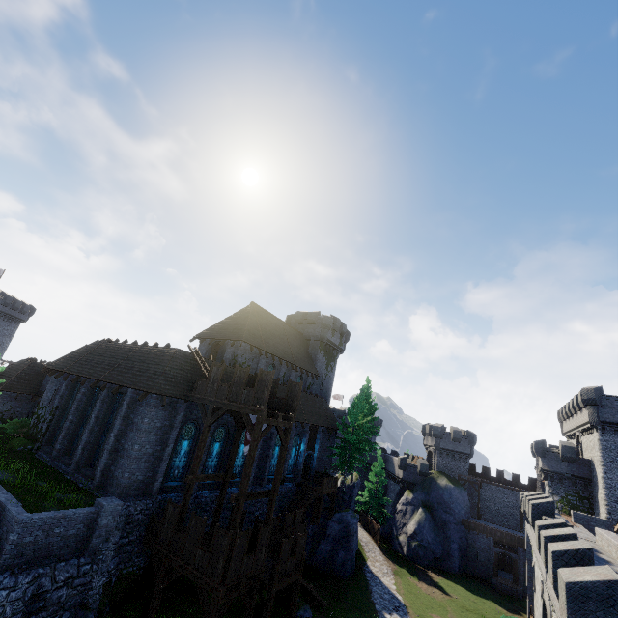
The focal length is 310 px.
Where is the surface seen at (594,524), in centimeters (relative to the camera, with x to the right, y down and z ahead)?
(2819, 2132, 3053)

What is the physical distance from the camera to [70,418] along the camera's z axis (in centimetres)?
2203

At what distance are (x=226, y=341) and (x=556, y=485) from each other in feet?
140

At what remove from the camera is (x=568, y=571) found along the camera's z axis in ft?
30.6

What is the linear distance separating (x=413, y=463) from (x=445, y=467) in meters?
7.61

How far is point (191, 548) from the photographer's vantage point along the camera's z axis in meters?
15.9

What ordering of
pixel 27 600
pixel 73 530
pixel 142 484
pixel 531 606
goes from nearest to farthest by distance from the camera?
pixel 27 600
pixel 73 530
pixel 142 484
pixel 531 606

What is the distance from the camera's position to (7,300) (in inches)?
2062

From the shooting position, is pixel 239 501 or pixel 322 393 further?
pixel 322 393

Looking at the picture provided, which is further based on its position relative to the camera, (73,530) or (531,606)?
(531,606)

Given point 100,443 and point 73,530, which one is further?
point 100,443

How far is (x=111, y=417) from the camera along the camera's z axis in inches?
805

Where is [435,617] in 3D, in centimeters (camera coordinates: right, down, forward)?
(1153, 2800, 2805)

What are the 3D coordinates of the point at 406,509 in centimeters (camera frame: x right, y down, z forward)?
(1413, 2918, 4500)

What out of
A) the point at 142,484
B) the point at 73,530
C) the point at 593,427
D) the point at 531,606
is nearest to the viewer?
the point at 73,530

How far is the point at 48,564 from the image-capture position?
543 inches

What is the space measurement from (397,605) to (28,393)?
1648 inches

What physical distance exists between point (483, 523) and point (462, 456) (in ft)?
30.9

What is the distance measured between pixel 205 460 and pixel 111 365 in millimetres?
9967

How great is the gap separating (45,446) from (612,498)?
50.8 m

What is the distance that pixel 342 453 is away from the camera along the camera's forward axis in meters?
34.9

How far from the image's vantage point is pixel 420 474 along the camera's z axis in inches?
1869

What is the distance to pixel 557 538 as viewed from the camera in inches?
544
